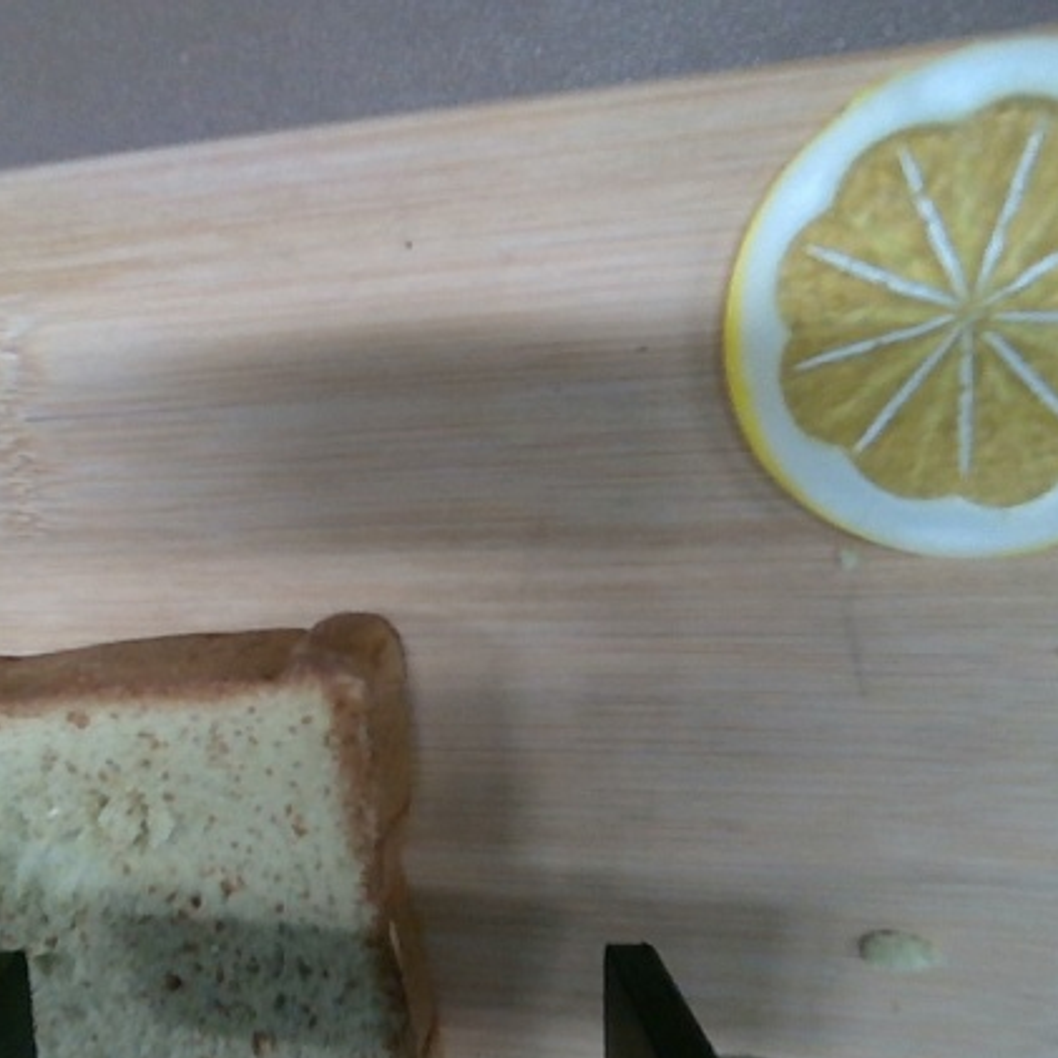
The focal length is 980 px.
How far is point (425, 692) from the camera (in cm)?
14.9
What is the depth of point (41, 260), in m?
0.141
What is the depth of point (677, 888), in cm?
14.9
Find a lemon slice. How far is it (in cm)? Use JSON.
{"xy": [958, 300], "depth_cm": 11.3}
